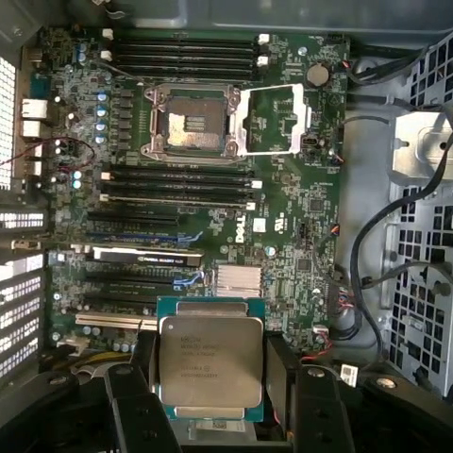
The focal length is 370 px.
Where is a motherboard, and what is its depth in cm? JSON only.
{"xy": [198, 188], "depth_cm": 36.6}
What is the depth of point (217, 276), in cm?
36.6
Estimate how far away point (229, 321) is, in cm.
15.6
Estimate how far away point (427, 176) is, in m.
0.28
